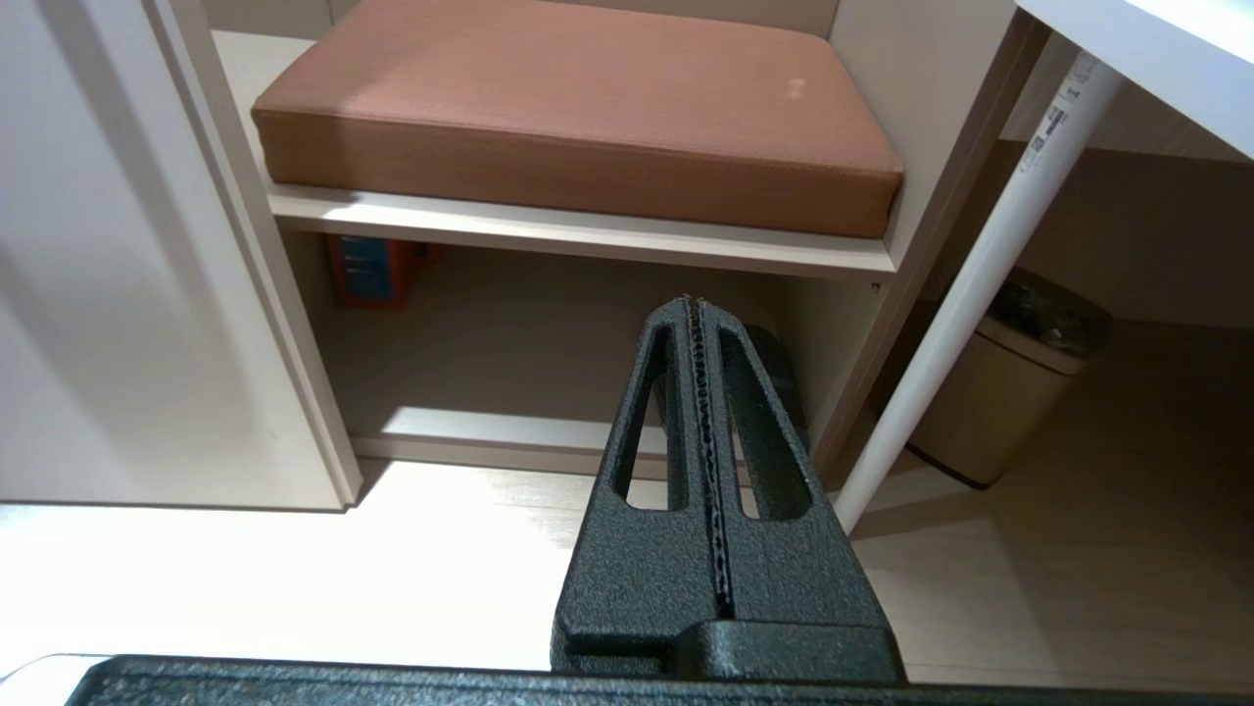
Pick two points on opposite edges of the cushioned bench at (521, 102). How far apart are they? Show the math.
Actual size ≈ 65.2 cm
Opposite edges: (275, 79), (884, 137)
Size in the image = √((884 − 275)² + (137 − 79)²) = 612 px
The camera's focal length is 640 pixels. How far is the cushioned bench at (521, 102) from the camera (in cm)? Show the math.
Depth = focal length × actual size ÷ size in the image = 640 × 65.2 ÷ 612 = 68.2 cm
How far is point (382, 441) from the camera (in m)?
0.915
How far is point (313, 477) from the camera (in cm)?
81.5
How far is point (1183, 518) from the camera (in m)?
0.965
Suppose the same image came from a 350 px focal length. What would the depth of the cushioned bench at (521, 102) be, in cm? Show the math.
Depth = focal length × actual size ÷ size in the image = 350 × 65.2 ÷ 612 = 37.3 cm
